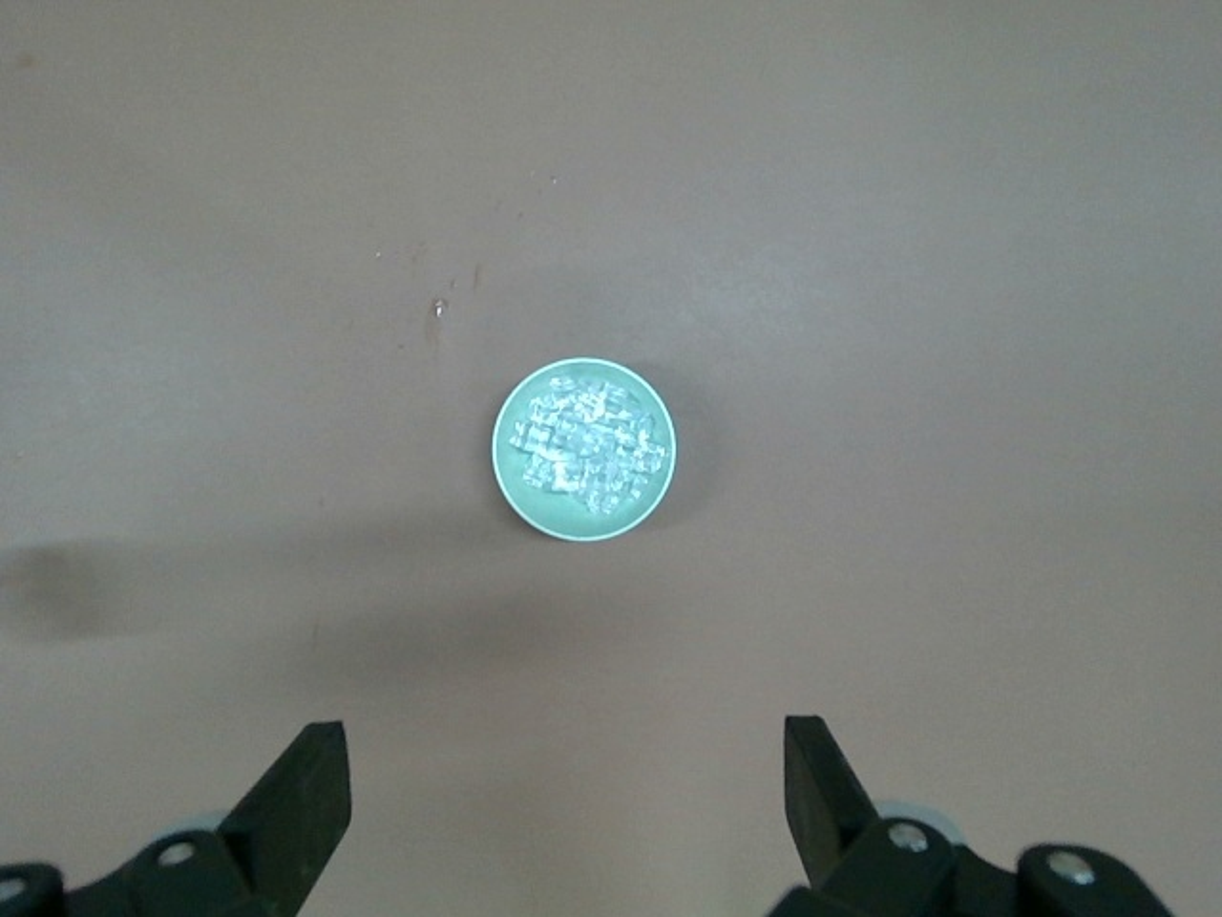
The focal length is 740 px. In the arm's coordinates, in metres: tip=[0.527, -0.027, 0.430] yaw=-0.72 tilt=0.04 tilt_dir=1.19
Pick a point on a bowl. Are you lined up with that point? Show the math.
Bowl: pixel (558, 514)
Going straight down, the gripper lands at: (603, 494)
Offset right in the picture ≈ -0.035 m
Offset up in the picture ≈ -0.015 m
Picture right, in the arm's axes = (cos(yaw), sin(yaw)) = (cos(-0.72), sin(-0.72)) = (0.752, -0.659)
Picture up, in the arm's axes = (-sin(yaw), cos(yaw)) = (0.659, 0.752)
Move = offset right × picture right + offset up × picture up = -0.035 × (0.752, -0.659) + (-0.015) × (0.659, 0.752) = (-0.036, 0.012) m
Goal = tip + move = (0.527, -0.027) + (-0.036, 0.012) = (0.491, -0.015) m
Length of the move = √((-0.036)² + 0.012²) = 0.038 m
Lined up (within 0.02 m)? 0.038 ≥ 0.02, so no
